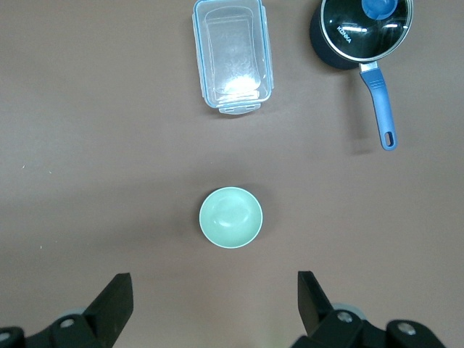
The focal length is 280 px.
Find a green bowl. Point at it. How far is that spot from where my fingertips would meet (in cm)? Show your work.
Where the fingertips would meet: at (215, 277), depth ≈ 16.4 cm
Green bowl: at (230, 213), depth ≈ 62.9 cm
Ahead = object depth - fingertip depth = 62.9 - 16.4 = 46.5 cm
Right of the fingertips ≈ 0.4 cm
Down from the fingertips ≈ 2.6 cm
Total distance = sqrt(ahead^2 + right^2 + down^2) = sqrt(46.5^2 + 0.4^2 + 2.6^2) = 46.6 cm
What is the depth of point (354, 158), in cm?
62.4
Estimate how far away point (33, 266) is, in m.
0.643
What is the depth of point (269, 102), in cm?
60.6
